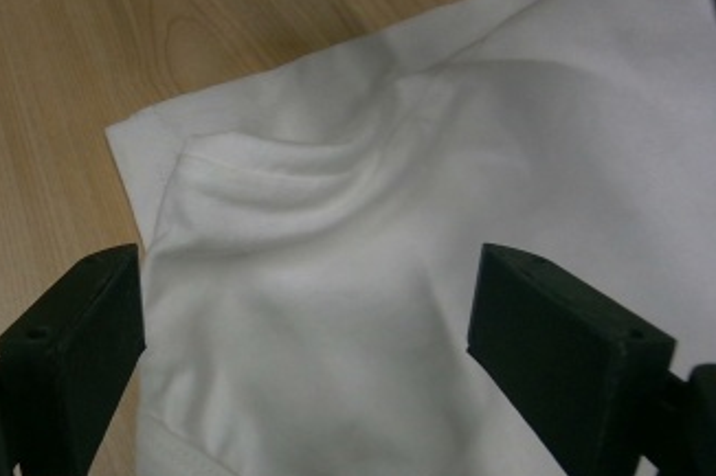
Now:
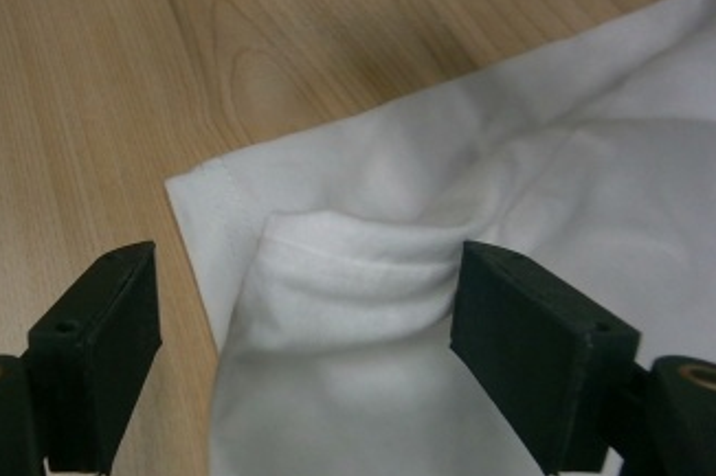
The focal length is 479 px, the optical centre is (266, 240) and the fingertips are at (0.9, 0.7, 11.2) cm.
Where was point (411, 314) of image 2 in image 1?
[306, 220]
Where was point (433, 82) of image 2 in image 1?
[331, 43]
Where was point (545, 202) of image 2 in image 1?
[417, 126]
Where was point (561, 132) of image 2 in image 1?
[435, 73]
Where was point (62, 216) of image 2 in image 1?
[14, 163]
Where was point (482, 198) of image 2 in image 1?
[366, 124]
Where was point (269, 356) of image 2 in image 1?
[185, 251]
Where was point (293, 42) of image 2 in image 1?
[220, 11]
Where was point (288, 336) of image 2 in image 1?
[199, 233]
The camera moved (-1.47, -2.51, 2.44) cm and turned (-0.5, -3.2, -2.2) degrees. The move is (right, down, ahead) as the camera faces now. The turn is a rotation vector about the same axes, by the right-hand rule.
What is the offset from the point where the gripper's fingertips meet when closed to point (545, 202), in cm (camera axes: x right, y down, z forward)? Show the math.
In image 1: (417, 126)
Lens distortion: small
Corrected for the turn = (417, 126) rotated by (0.5, 3.2, 2.2) degrees = (452, 126)
Parallax in x = 452 - 545 = -93 px
Pixels from centre = 452 - 266 = 186 px
Depth = (focal length * move right - pixels from centre * move ahead) / parallax = (479 * (-1.47) - 186 * 2.44) / (-93) = (-704.13 - 453.84) / (-93) = -1157.97 / (-93) = 12.5 cm
Right of the camera = (x - centre x) * depth / focal length = (545 - 266) * 12.5 / 479 = 7.3 cm
Down from the camera = (y - centre y) * depth / focal length = (202 - 240) * 12.5 / 479 = -1.0 cm
From the fingertips = (right, down, depth) - fingertips = (7.3, -1.0, 12.5) - (0.9, 0.7, 11.2) = (6.4, -1.7, 1.3) cm
Would the fingertips close on that exact spot? no
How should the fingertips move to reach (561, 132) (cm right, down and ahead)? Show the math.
In image 1: (435, 73)
Lens distortion: small
Corrected for the turn = (435, 73) rotated by (0.5, 3.2, 2.2) degrees = (473, 72)
Parallax in x = 473 - 561 = -88 px
Pixels from centre = 473 - 266 = 207 px
Depth = (focal length * move right - pixels from centre * move ahead) / parallax = (479 * (-1.47) - 207 * 2.44) / (-88) = (-704.13 - 505.08) / (-88) = -1209.21 / (-88) = 13.7 cm
Right of the camera = (x - centre x) * depth / focal length = (561 - 266) * 13.7 / 479 = 8.4 cm
Down from the camera = (y - centre y) * depth / focal length = (132 - 240) * 13.7 / 479 = -3.1 cm
From the fingertips = (right, down, depth) - fingertips = (8.4, -3.1, 13.7) - (0.9, 0.7, 11.2) = (7.5, -3.8, 2.5) cm
Would the fingertips close on that exact spot? no
